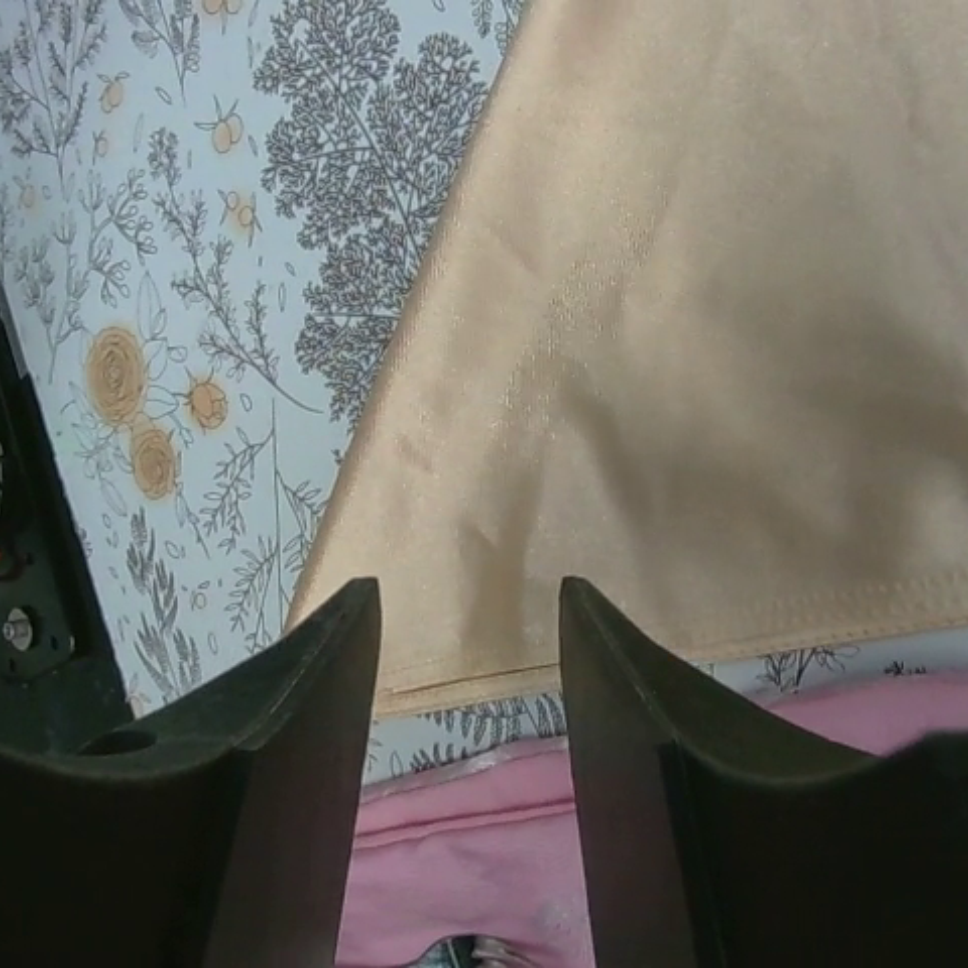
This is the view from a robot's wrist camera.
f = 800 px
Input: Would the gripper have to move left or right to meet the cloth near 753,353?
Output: right
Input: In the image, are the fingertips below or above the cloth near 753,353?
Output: below
